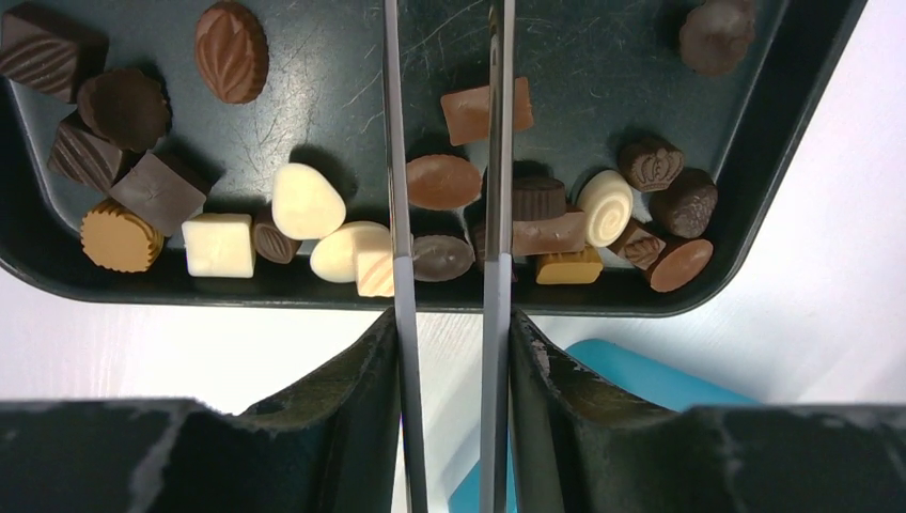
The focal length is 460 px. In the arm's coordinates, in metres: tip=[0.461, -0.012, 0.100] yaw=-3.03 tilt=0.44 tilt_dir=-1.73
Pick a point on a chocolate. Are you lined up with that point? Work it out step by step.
Chocolate: at (231, 43)
Where the gripper would land: (436, 232)
Gap right in the picture ≈ -0.073 m
Gap up in the picture ≈ 0.080 m
Picture right, in the arm's axes = (cos(yaw), sin(yaw)) = (cos(-3.03), sin(-3.03)) = (-0.994, -0.111)
Picture up, in the arm's axes = (-sin(yaw), cos(yaw)) = (0.111, -0.994)
Move = gap right × picture right + gap up × picture up = -0.073 × (-0.994, -0.111) + 0.080 × (0.111, -0.994) = (0.081, -0.071) m
Target = tip + move = (0.461, -0.012) + (0.081, -0.071) = (0.542, -0.083) m
Length of the move = √(0.081² + (-0.071)²) = 0.108 m
Lined up (within 0.02 m)? 0.108 ≥ 0.02, so no
